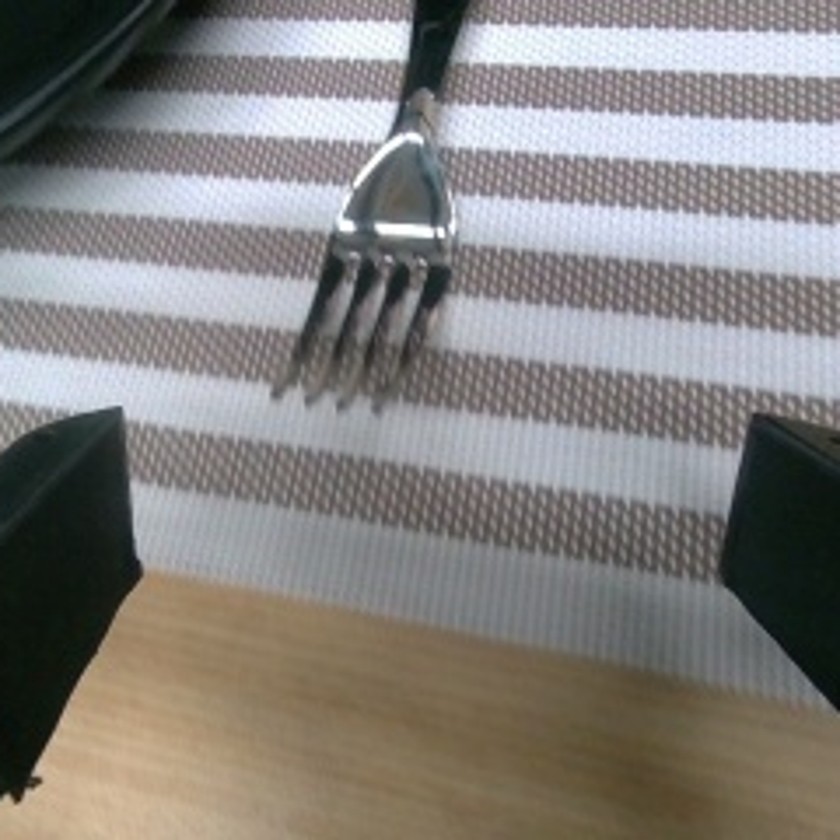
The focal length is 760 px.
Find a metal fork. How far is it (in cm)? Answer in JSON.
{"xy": [393, 239], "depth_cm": 14.8}
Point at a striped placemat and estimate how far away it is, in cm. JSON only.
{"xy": [89, 285], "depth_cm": 15.8}
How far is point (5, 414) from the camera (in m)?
0.150
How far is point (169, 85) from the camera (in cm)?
17.5
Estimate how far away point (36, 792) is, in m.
0.124
